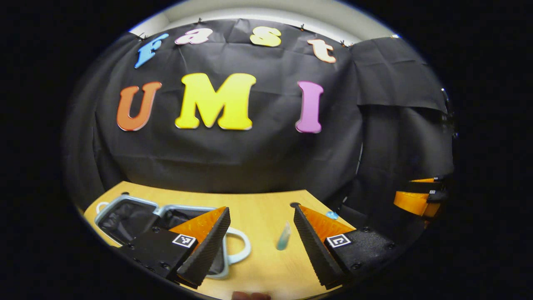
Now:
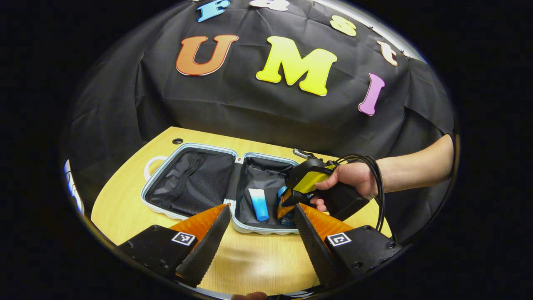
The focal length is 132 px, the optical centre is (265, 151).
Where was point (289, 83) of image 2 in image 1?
[207, 125]
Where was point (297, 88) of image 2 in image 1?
[217, 128]
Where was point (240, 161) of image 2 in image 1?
[158, 213]
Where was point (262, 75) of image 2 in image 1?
[181, 122]
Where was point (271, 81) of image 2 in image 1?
[190, 127]
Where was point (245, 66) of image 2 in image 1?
[167, 115]
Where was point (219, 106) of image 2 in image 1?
[153, 159]
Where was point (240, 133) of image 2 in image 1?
[177, 185]
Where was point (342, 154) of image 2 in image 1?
[300, 185]
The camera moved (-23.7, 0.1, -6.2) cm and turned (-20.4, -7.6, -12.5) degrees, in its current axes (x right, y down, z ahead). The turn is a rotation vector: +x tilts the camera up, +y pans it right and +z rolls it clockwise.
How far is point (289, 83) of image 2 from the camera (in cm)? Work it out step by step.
In image 1: (207, 125)
Lens distortion: too large to triangulate
Depth: about 50.8 cm
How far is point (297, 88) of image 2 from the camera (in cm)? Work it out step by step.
In image 1: (217, 128)
Lens distortion: too large to triangulate
Depth: about 52.3 cm
